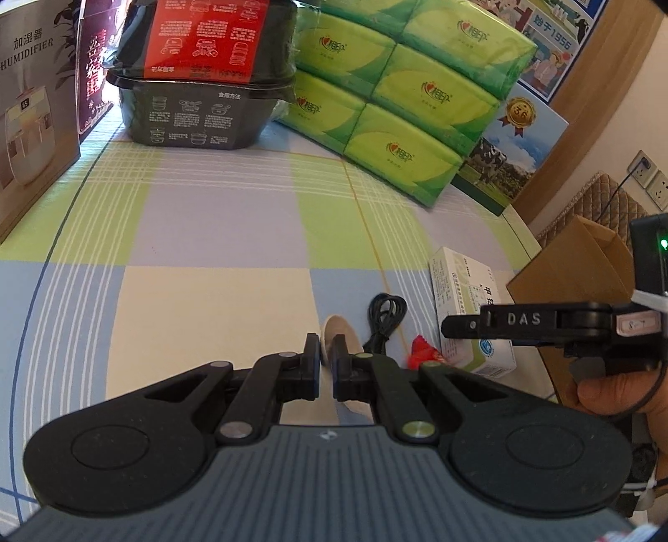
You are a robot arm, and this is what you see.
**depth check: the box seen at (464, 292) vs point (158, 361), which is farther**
the box seen at (464, 292)

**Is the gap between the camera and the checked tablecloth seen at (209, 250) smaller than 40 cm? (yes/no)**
yes

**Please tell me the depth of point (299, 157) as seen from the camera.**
around 35.1 cm

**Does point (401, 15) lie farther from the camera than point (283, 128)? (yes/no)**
no

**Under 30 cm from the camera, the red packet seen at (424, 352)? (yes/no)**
yes

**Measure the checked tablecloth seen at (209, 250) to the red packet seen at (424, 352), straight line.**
around 17.7 cm

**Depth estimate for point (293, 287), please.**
around 23.5 cm

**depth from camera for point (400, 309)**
around 23.2 cm

